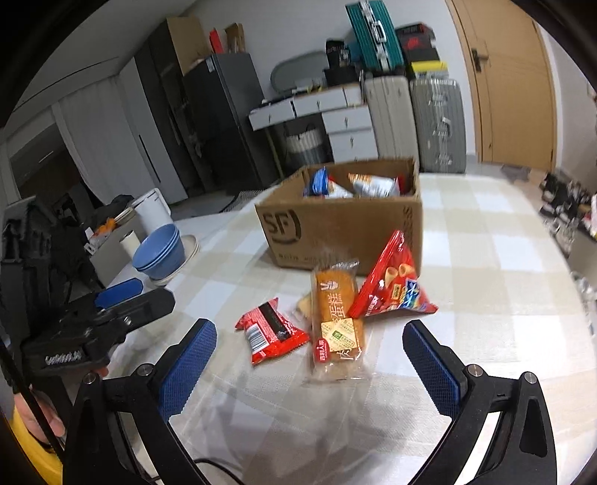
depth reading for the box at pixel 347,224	0.242 m
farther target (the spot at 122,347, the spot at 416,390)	the spot at 122,347
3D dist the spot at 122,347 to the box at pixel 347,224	0.468 m
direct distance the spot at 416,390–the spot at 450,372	0.141 m
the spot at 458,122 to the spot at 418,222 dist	1.579 m
